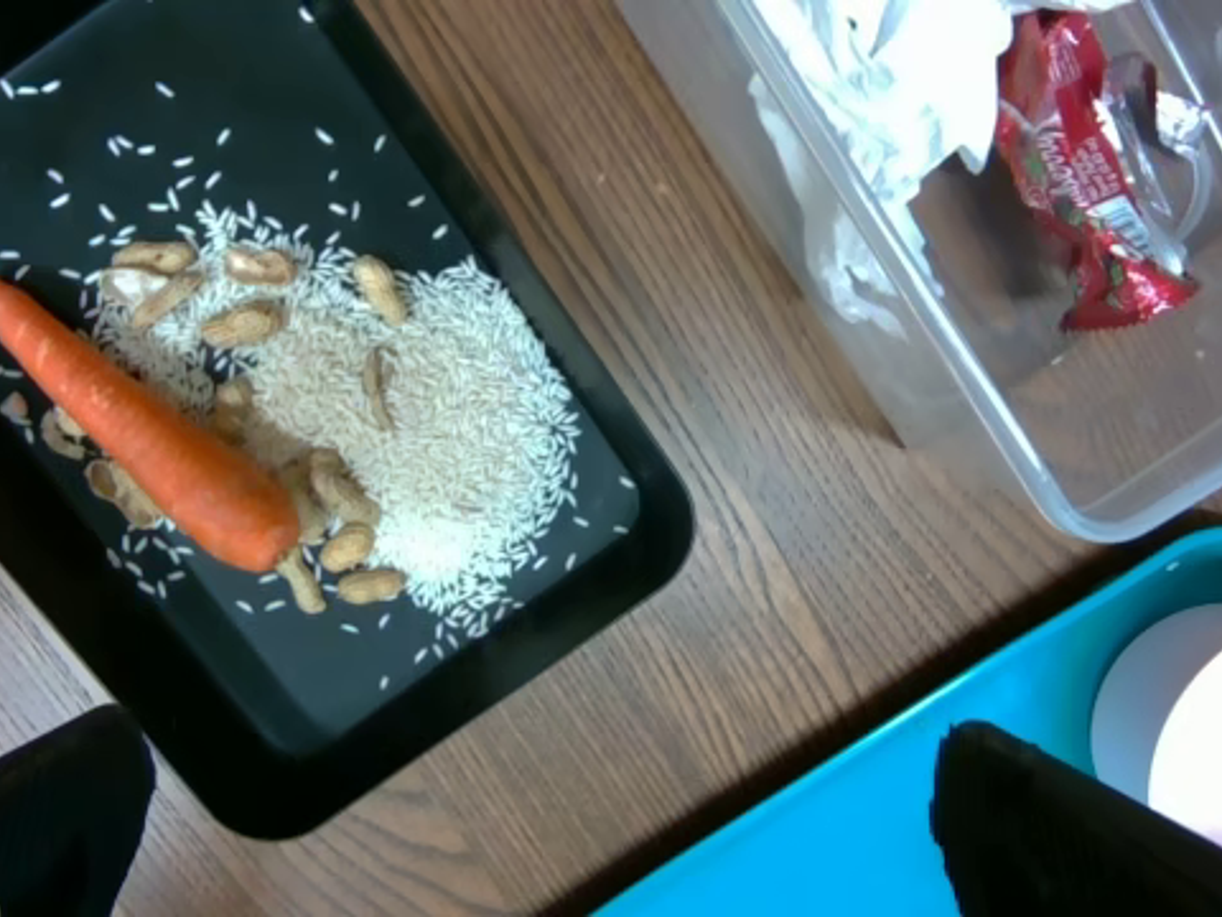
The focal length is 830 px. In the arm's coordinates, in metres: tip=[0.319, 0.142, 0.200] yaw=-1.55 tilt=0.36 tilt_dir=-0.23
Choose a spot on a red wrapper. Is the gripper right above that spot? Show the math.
Red wrapper: pixel (1055, 141)
Going straight down, the gripper lands at: (490, 495)
Gap right in the picture ≈ 0.172 m
Gap up in the picture ≈ 0.117 m
Picture right, in the arm's axes = (cos(yaw), sin(yaw)) = (cos(-1.55), sin(-1.55)) = (0.021, -1.000)
Picture up, in the arm's axes = (-sin(yaw), cos(yaw)) = (1.000, 0.021)
Move = gap right · picture right + gap up · picture up = 0.172 · (0.021, -1.000) + 0.117 · (1.000, 0.021) = (0.121, -0.170) m
New position = tip + move = (0.319, 0.142) + (0.121, -0.170) = (0.440, -0.028) m
Distance to move = √(0.121² + (-0.170)²) = 0.209 m
Lined up (within 0.02 m)? 0.209 ≥ 0.02, so no
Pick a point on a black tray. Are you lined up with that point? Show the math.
Black tray: pixel (273, 765)
Going straight down, the gripper lands at: (490, 495)
Gap right in the picture ≈ -0.079 m
Gap up in the picture ≈ -0.101 m
Picture right, in the arm's axes = (cos(yaw), sin(yaw)) = (cos(-1.55), sin(-1.55)) = (0.021, -1.000)
Picture up, in the arm's axes = (-sin(yaw), cos(yaw)) = (1.000, 0.021)
Move = gap right · picture right + gap up · picture up = -0.079 · (0.021, -1.000) + (-0.101) · (1.000, 0.021) = (-0.103, 0.077) m
New position = tip + move = (0.319, 0.142) + (-0.103, 0.077) = (0.216, 0.219) m
Distance to move = √((-0.103)² + 0.077²) = 0.129 m
Lined up (within 0.02 m)? 0.129 ≥ 0.02, so no
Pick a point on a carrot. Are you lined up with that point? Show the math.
Carrot: pixel (227, 505)
Going straight down, the gripper lands at: (490, 495)
Gap right in the picture ≈ -0.084 m
Gap up in the picture ≈ 0.001 m
Picture right, in the arm's axes = (cos(yaw), sin(yaw)) = (cos(-1.55), sin(-1.55)) = (0.021, -1.000)
Picture up, in the arm's axes = (-sin(yaw), cos(yaw)) = (1.000, 0.021)
Move = gap right · picture right + gap up · picture up = -0.084 · (0.021, -1.000) + 0.001 · (1.000, 0.021) = (-0.001, 0.084) m
New position = tip + move = (0.319, 0.142) + (-0.001, 0.084) = (0.318, 0.226) m
Distance to move = √((-0.001)² + 0.084²) = 0.084 m
Lined up (within 0.02 m)? 0.084 ≥ 0.02, so no
